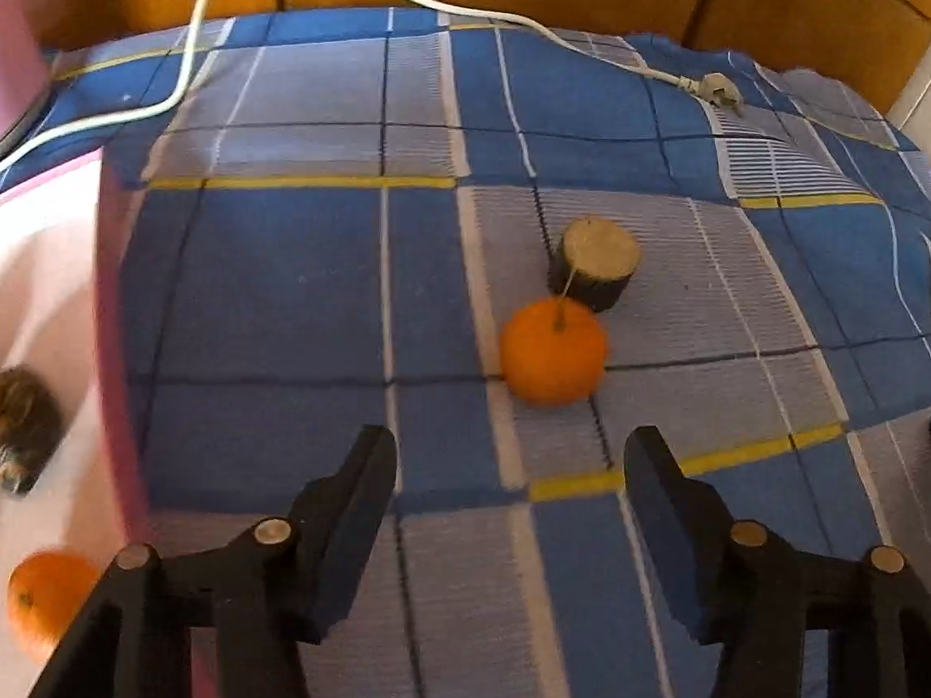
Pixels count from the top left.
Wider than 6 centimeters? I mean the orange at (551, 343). No.
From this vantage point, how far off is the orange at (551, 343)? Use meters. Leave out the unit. 0.163
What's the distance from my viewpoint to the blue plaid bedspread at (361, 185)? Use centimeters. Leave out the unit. 22.8
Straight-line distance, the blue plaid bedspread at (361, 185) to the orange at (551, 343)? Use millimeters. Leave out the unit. 128
